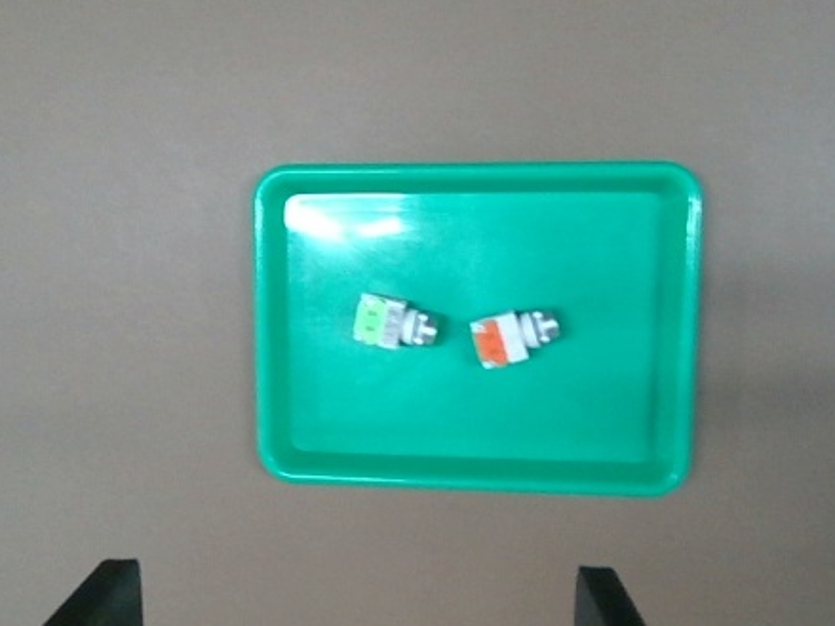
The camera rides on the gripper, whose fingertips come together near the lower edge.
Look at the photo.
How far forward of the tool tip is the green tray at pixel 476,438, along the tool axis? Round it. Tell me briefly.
44 centimetres more.
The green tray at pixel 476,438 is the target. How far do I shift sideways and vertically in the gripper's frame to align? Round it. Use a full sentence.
It's 7 centimetres to the right and 6 centimetres down in the gripper's frame.
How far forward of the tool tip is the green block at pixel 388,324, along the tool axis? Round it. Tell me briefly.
41 centimetres more.
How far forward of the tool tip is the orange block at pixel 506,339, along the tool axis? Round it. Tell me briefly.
40 centimetres more.
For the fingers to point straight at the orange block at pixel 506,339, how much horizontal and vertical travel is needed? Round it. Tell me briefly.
Translate 9 centimetres to the right and 2 centimetres up.
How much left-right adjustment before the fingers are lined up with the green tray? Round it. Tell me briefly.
I'd say 7 centimetres to the right.
